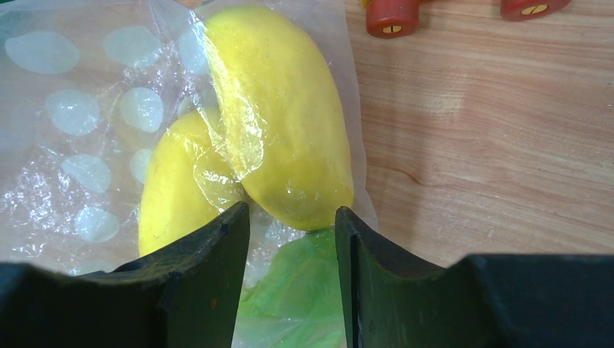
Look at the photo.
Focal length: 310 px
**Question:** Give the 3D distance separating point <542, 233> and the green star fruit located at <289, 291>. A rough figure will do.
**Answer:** That's roughly 14 cm.

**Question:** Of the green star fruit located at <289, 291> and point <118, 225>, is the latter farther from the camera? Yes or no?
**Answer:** yes

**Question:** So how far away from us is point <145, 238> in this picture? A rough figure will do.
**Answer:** Its depth is about 17 cm.

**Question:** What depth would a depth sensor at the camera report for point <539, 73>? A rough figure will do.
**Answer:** Roughly 16 cm from the viewpoint.

